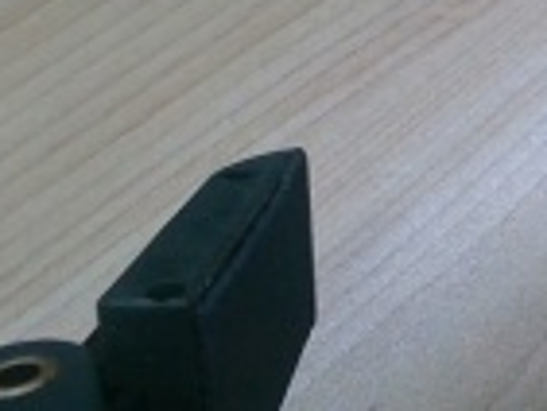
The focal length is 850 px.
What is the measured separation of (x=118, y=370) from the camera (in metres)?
0.075

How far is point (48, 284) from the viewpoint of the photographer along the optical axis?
0.157m

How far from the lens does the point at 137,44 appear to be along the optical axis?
0.184m

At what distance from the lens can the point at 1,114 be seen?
180 mm

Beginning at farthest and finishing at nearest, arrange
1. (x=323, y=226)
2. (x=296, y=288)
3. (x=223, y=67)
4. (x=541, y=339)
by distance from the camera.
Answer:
(x=223, y=67) > (x=323, y=226) > (x=541, y=339) > (x=296, y=288)

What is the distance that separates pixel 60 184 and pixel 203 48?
0.039 metres

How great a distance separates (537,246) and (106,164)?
8.1 cm

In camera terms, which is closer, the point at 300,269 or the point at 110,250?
the point at 300,269

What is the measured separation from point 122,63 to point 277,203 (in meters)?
0.100

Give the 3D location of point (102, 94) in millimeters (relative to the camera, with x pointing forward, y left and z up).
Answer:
(178, 32, 22)

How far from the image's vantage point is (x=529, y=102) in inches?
6.13

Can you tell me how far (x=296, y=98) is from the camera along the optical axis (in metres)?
0.168

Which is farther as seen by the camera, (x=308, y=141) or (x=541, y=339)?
(x=308, y=141)

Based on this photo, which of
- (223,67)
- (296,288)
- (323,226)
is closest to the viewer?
(296,288)

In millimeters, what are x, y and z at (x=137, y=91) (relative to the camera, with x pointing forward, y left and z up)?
(177, 26, 23)

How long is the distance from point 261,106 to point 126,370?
100 millimetres

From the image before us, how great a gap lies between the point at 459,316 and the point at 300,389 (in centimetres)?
2.8

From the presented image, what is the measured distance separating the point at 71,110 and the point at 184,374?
0.113 metres

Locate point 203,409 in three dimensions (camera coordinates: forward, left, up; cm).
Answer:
(7.4, 0.5, -1.7)

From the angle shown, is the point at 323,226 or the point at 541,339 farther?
the point at 323,226

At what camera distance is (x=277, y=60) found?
0.175 m

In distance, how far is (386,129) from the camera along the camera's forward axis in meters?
0.160

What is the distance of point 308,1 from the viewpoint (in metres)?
0.181
